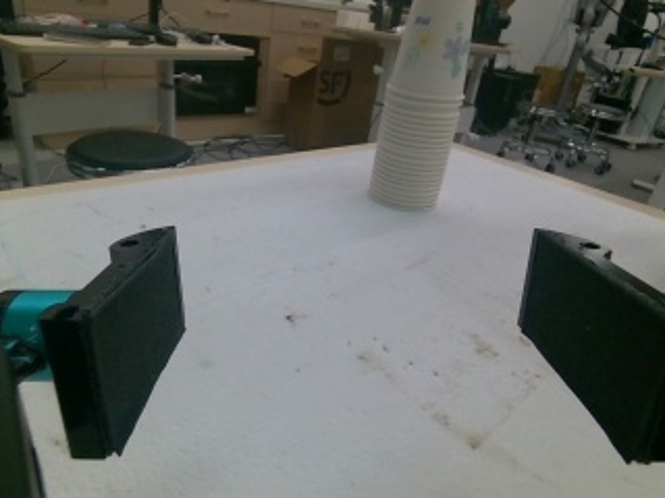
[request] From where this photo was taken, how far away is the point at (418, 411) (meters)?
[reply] About 0.220 m.
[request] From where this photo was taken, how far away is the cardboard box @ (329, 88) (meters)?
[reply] About 2.688 m.
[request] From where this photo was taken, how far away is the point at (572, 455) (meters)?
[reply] About 0.210 m.
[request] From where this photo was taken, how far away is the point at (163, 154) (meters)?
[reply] About 1.151 m.
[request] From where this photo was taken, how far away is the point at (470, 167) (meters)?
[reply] About 0.627 m.
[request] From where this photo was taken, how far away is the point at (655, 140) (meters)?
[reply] About 4.152 m.
